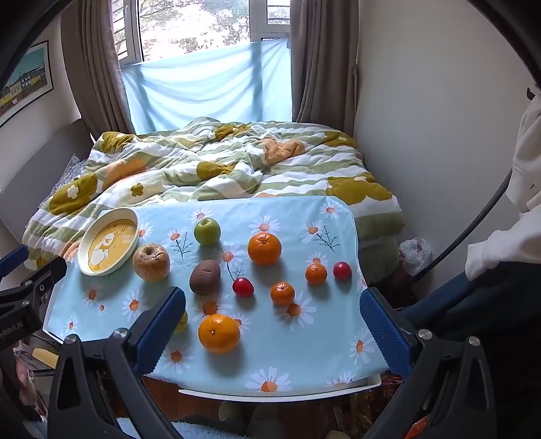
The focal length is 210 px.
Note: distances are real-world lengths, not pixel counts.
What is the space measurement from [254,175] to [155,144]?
0.602 m

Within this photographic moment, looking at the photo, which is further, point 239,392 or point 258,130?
point 258,130

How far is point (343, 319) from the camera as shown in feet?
0.961

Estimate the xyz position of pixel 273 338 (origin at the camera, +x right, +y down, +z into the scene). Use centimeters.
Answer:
(0.4, 16.0, 28.0)

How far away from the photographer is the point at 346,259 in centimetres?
36.2

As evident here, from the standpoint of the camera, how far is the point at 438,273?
22.76 inches

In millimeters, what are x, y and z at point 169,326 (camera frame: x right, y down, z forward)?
(-51, 48, 87)

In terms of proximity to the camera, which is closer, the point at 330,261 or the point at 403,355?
the point at 403,355

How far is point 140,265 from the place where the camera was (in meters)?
0.296

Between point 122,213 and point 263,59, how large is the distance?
1.392m

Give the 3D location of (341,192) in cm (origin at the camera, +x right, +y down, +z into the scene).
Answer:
(23.2, -12.4, 64.8)

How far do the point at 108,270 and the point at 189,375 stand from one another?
0.853 feet

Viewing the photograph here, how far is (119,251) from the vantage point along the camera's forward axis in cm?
37.6

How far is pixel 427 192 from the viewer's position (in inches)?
24.69

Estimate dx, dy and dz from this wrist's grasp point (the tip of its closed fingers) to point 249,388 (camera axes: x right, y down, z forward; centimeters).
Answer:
(-3.1, 18.2, 9.7)

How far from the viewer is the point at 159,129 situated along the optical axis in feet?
4.633

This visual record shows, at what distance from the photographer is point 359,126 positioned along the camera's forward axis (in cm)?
114.6

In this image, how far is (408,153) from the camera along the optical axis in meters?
0.709

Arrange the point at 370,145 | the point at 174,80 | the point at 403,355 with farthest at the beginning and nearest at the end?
the point at 174,80, the point at 370,145, the point at 403,355

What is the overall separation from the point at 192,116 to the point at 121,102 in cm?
62.0

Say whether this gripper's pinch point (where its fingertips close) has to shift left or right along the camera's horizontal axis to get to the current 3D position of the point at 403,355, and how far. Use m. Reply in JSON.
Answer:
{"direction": "right", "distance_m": 0.053}

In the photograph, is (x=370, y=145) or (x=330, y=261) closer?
(x=330, y=261)

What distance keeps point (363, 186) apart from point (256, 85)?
1.202 m

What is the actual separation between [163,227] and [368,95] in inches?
49.38

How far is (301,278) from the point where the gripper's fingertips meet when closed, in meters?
0.228

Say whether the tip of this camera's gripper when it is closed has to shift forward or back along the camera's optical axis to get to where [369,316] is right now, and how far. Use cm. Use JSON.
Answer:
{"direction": "back", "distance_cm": 3.4}

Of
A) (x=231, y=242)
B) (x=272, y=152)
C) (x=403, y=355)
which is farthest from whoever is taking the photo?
(x=272, y=152)
